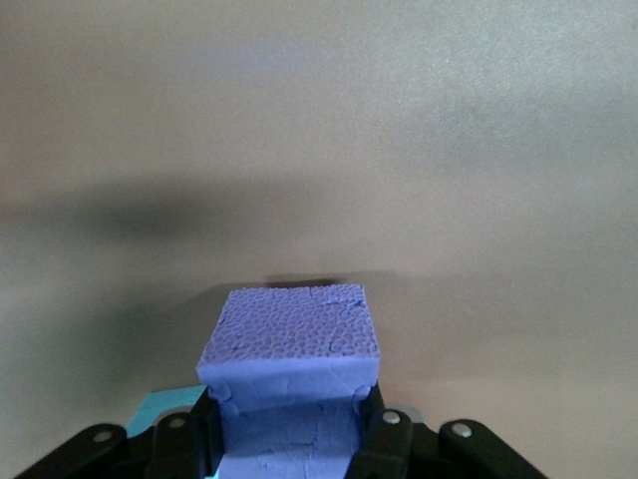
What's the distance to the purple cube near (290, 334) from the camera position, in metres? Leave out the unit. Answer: 0.133
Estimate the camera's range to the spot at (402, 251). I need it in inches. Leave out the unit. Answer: 7.6
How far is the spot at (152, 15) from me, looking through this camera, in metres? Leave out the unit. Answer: 0.169
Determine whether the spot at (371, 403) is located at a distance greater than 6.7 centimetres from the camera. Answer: yes
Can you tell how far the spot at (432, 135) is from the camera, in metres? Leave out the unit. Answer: 0.179
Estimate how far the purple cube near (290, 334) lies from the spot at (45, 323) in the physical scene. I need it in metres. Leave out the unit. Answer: 0.163
